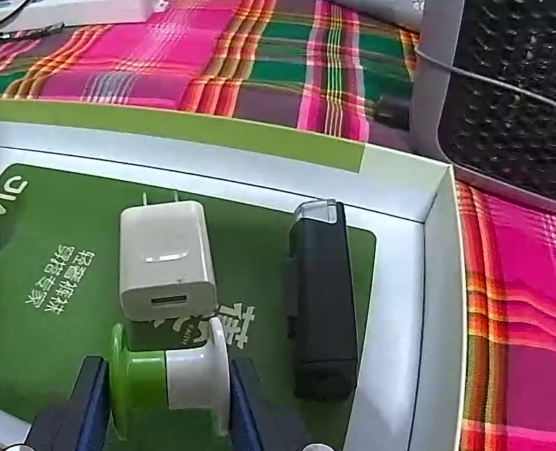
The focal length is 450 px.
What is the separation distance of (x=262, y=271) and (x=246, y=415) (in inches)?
3.29

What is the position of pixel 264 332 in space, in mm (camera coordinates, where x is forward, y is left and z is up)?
(155, 4, -37)

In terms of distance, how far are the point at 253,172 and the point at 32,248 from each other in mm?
102

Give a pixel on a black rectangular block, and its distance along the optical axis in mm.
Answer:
[323,298], 137 mm

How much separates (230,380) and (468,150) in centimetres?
15.8

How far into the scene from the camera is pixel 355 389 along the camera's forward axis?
143 millimetres

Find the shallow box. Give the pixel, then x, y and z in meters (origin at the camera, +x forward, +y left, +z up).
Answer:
[446,237], at (0.161, -0.064, -0.003)

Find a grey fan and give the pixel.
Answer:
(537, 62)

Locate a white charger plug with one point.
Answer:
(166, 262)

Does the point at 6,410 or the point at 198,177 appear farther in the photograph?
the point at 198,177

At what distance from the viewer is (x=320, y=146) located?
0.180 meters

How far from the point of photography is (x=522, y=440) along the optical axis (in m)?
0.135

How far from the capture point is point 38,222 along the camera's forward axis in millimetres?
179

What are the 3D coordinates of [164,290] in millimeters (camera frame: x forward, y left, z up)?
(142, 37, -21)

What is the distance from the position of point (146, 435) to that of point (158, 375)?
36 mm

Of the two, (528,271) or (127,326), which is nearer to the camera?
(127,326)

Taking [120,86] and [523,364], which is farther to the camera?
[120,86]

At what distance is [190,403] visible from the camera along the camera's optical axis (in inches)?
4.15

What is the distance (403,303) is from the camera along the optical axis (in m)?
0.169

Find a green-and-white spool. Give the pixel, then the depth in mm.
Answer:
(174, 378), 105 mm

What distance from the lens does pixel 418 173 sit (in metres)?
0.179

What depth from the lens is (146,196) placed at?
194mm
